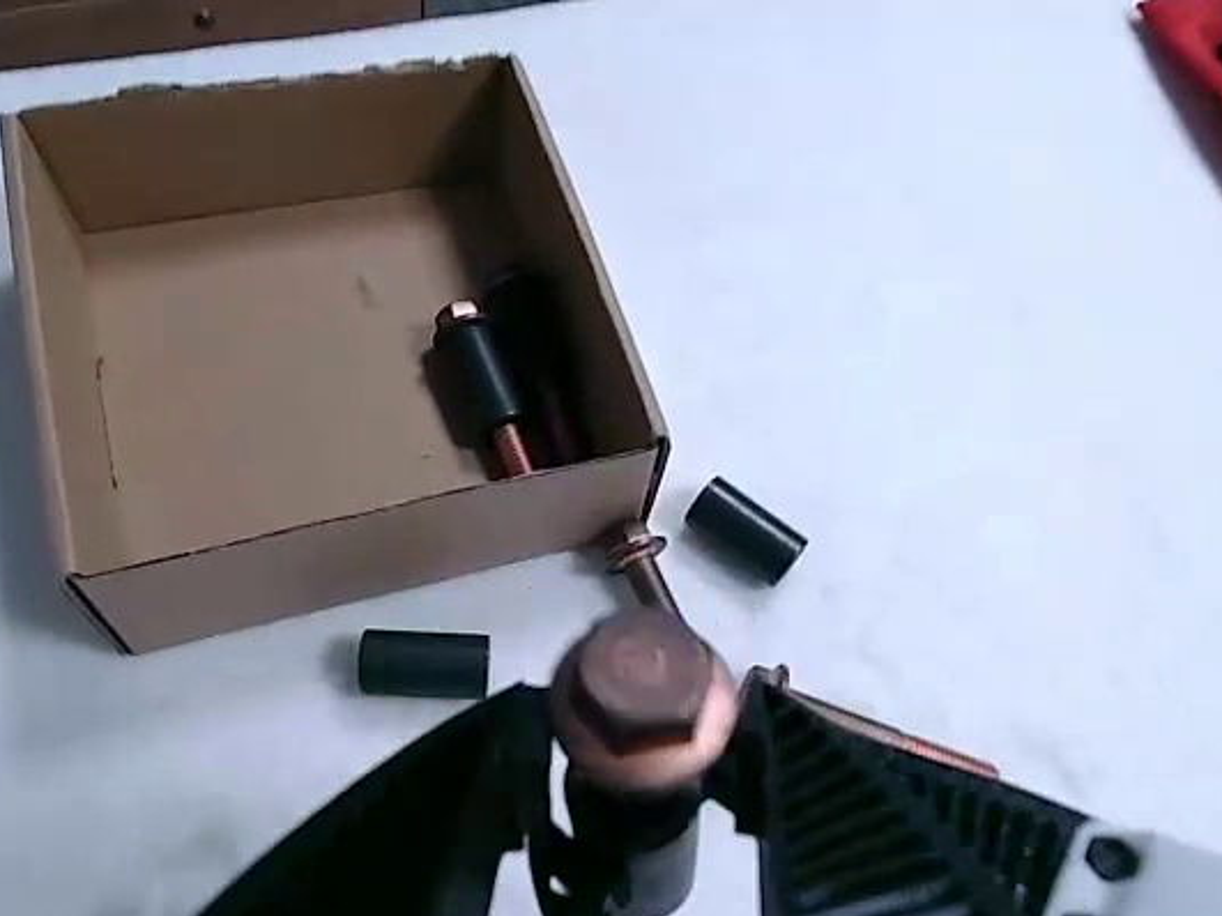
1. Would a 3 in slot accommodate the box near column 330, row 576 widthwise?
Nope
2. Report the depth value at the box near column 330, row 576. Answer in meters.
~0.281 m
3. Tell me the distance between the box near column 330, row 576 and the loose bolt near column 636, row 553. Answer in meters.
~0.086 m
